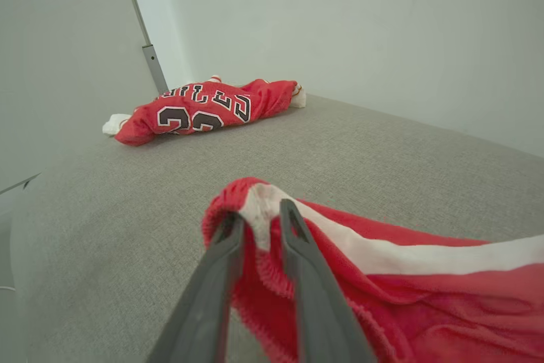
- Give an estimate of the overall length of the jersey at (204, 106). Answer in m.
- 0.226 m
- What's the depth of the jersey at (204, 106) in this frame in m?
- 0.320 m
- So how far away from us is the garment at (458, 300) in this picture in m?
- 0.140 m
